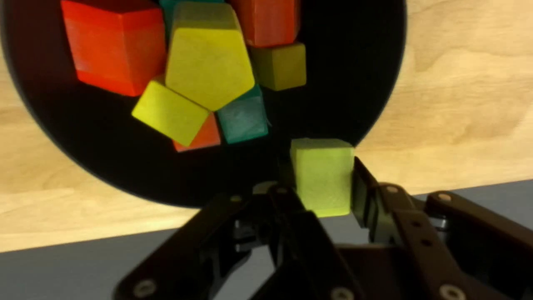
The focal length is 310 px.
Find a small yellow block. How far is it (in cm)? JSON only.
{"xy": [168, 113], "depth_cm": 13.3}
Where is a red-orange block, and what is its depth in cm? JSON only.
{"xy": [118, 50], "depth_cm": 13.8}
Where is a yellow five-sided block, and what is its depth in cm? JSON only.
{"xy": [210, 68], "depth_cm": 12.6}
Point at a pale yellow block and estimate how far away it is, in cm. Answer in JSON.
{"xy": [323, 170], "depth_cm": 15.2}
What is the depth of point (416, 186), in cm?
33.7
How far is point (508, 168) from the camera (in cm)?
35.0
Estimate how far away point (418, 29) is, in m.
0.211
